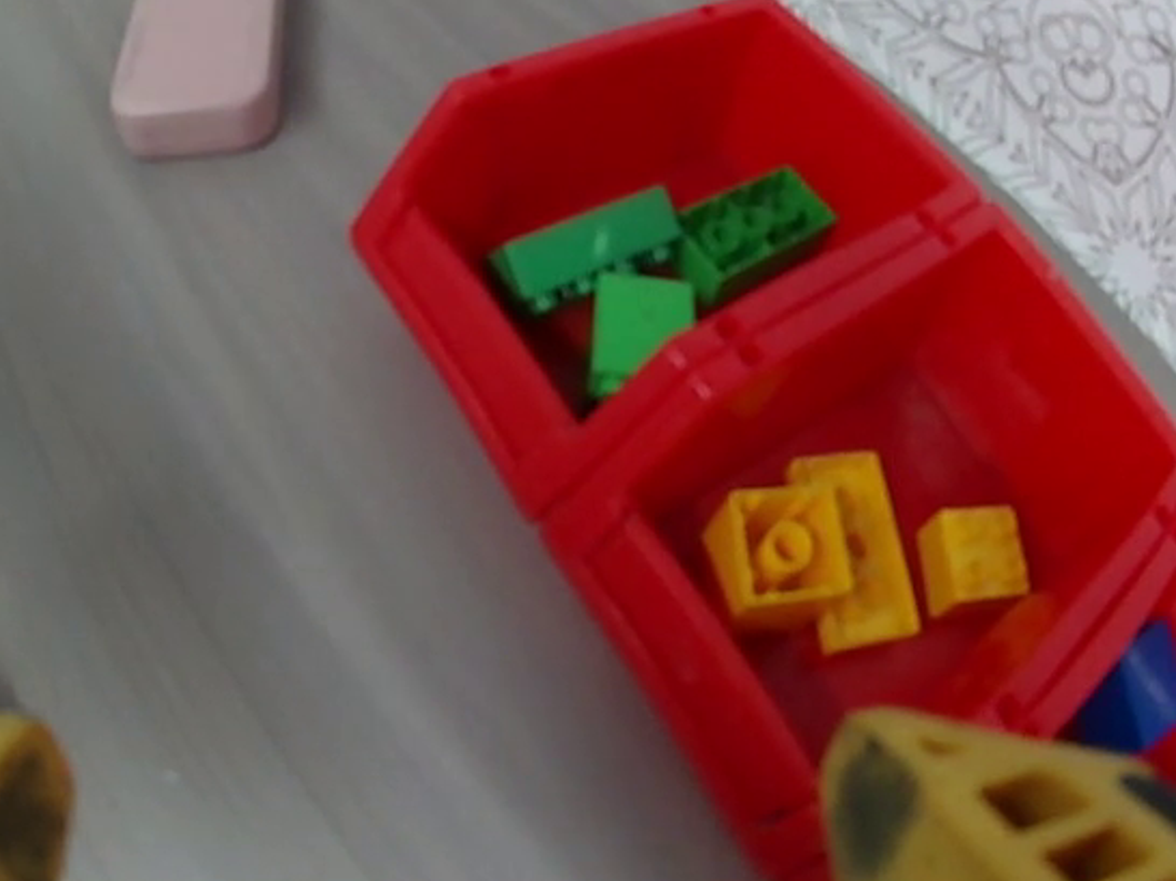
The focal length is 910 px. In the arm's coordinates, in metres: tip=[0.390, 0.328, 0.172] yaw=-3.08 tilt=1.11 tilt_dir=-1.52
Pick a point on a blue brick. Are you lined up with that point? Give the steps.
Blue brick: at (1144, 698)
Spot straight below the gripper: (455, 854)
Error right in the image ≈ 0.222 m
Error up in the image ≈ 0.009 m
Image right, in the arm's axes = (cos(yaw), sin(yaw)) = (cos(-3.08), sin(-3.08)) = (-0.998, -0.062)
Image up, in the arm's axes = (-sin(yaw), cos(yaw)) = (0.062, -0.998)
Move = error right × image right + error up × image up = 0.222 × (-0.998, -0.062) + 0.009 × (0.062, -0.998) = (-0.221, -0.023) m
New position = tip + move = (0.390, 0.328) + (-0.221, -0.023) = (0.169, 0.305) m
Distance to move = √((-0.221)² + (-0.023)²) = 0.222 m
Lined up (within 0.02 m)? 0.222 ≥ 0.02, so no
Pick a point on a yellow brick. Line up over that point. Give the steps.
Yellow brick: at (882, 610)
Spot straight below the gripper: (455, 854)
Error right in the image ≈ 0.131 m
Error up in the image ≈ 0.062 m
Image right, in the arm's axes = (cos(yaw), sin(yaw)) = (cos(-3.08), sin(-3.08)) = (-0.998, -0.062)
Image up, in the arm's axes = (-sin(yaw), cos(yaw)) = (0.062, -0.998)
Move = error right × image right + error up × image up = 0.131 × (-0.998, -0.062) + 0.062 × (0.062, -0.998) = (-0.127, -0.070) m
New position = tip + move = (0.390, 0.328) + (-0.127, -0.070) = (0.263, 0.258) m
Distance to move = √((-0.127)² + (-0.070)²) = 0.145 m
Lined up to begin with (within 0.02 m)? 0.145 ≥ 0.02, so no
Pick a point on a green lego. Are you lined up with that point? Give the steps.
Green lego: at (761, 225)
Spot straight below the gripper: (455, 854)
Error right in the image ≈ 0.115 m
Error up in the image ≈ 0.210 m
Image right, in the arm's axes = (cos(yaw), sin(yaw)) = (cos(-3.08), sin(-3.08)) = (-0.998, -0.062)
Image up, in the arm's axes = (-sin(yaw), cos(yaw)) = (0.062, -0.998)
Move = error right × image right + error up × image up = 0.115 × (-0.998, -0.062) + 0.210 × (0.062, -0.998) = (-0.102, -0.217) m
New position = tip + move = (0.390, 0.328) + (-0.102, -0.217) = (0.288, 0.111) m
Distance to move = √((-0.102)² + (-0.217)²) = 0.240 m
Lined up (within 0.02 m)? 0.240 ≥ 0.02, so no
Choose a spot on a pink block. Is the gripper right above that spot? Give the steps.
Pink block: at (199, 61)
Spot straight below the gripper: (455, 854)
Error right in the image ≈ -0.106 m
Error up in the image ≈ 0.290 m
Image right, in the arm's axes = (cos(yaw), sin(yaw)) = (cos(-3.08), sin(-3.08)) = (-0.998, -0.062)
Image up, in the arm's axes = (-sin(yaw), cos(yaw)) = (0.062, -0.998)
Move = error right × image right + error up × image up = -0.106 × (-0.998, -0.062) + 0.290 × (0.062, -0.998) = (0.124, -0.283) m
New position = tip + move = (0.390, 0.328) + (0.124, -0.283) = (0.514, 0.045) m
Distance to move = √(0.124² + (-0.283)²) = 0.309 m
Lined up (within 0.02 m)? 0.309 ≥ 0.02, so no
